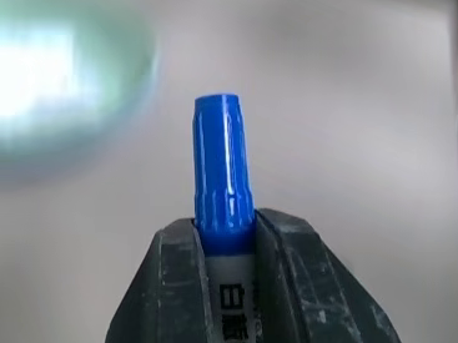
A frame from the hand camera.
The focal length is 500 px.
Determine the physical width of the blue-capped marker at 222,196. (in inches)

Looks like 0.4 inches.

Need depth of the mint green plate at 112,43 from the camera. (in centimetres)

32.2 centimetres, roughly.

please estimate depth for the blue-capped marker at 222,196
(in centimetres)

Estimated at 9.6 centimetres.

